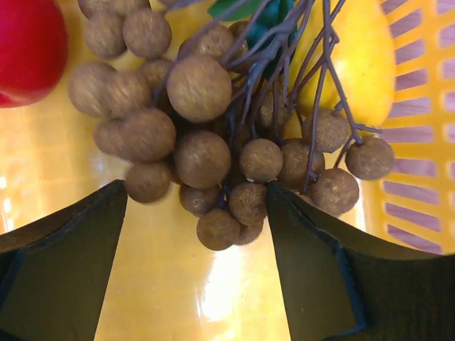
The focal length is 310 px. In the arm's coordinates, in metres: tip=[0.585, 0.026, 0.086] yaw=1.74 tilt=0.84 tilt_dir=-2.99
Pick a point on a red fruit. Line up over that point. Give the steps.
Red fruit: at (13, 47)
Going straight down, the gripper lands at: (195, 189)
Gap right in the image ≈ -0.082 m
Gap up in the image ≈ 0.065 m
Image right, in the arm's axes = (cos(yaw), sin(yaw)) = (cos(1.74), sin(1.74)) = (-0.168, 0.986)
Image up, in the arm's axes = (-sin(yaw), cos(yaw)) = (-0.986, -0.168)
Move = gap right * image right + gap up * image up = -0.082 * (-0.168, 0.986) + 0.065 * (-0.986, -0.168) = (-0.050, -0.092) m
Target = tip + move = (0.585, 0.026) + (-0.050, -0.092) = (0.535, -0.066) m
Distance to move = sqrt((-0.050)^2 + (-0.092)^2) = 0.105 m
Lined up before moving (within 0.02 m)? 0.105 >= 0.02, so no
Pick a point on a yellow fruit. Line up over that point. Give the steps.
Yellow fruit: at (364, 55)
Going straight down, the gripper lands at: (195, 189)
Gap right in the image ≈ 0.078 m
Gap up in the image ≈ 0.063 m
Image right, in the arm's axes = (cos(yaw), sin(yaw)) = (cos(1.74), sin(1.74)) = (-0.168, 0.986)
Image up, in the arm's axes = (-sin(yaw), cos(yaw)) = (-0.986, -0.168)
Move = gap right * image right + gap up * image up = 0.078 * (-0.168, 0.986) + 0.063 * (-0.986, -0.168) = (-0.075, 0.066) m
Target = tip + move = (0.585, 0.026) + (-0.075, 0.066) = (0.510, 0.092) m
Distance to move = sqrt((-0.075)^2 + 0.066^2) = 0.100 m
Lined up before moving (within 0.02 m)? 0.100 >= 0.02, so no
